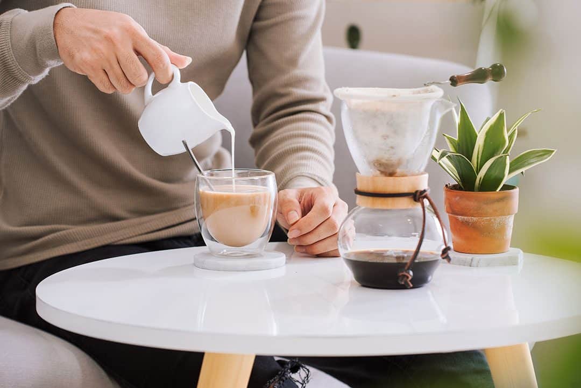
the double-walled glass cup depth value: 109 cm
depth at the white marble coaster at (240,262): 110 cm
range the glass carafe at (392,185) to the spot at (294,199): 24 cm
